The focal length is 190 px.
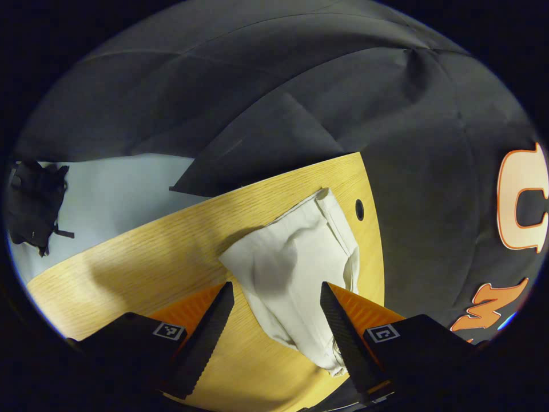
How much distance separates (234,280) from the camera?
0.17m

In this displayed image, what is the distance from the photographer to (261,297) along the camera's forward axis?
18.7 centimetres

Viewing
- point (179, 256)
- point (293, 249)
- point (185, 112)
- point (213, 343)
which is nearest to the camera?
point (213, 343)

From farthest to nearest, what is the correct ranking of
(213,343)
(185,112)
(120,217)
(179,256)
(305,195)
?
(120,217)
(185,112)
(305,195)
(179,256)
(213,343)

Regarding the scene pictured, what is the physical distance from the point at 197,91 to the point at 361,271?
656mm

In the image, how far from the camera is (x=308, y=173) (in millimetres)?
301

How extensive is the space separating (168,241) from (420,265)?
70.2cm

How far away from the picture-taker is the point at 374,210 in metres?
0.55

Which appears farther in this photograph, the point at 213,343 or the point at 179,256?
the point at 179,256

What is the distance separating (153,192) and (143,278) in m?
0.58

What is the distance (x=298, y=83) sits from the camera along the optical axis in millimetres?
332

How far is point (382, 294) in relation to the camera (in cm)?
59.0

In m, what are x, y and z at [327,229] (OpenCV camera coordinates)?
(0.092, 0.046, 0.303)

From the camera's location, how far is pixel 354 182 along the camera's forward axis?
45.8 centimetres

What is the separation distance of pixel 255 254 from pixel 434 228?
1.788ft

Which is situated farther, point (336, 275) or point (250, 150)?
point (250, 150)

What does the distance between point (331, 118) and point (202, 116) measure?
1.146 ft

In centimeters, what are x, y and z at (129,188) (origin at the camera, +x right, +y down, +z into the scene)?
(-52.0, -7.4, 50.4)

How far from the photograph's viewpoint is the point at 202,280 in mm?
150

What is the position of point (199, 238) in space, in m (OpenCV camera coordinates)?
(-0.069, 0.034, 0.157)

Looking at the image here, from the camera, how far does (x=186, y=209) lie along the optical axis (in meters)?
0.15

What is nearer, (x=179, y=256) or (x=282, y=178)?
(x=179, y=256)

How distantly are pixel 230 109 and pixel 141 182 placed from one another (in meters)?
0.43
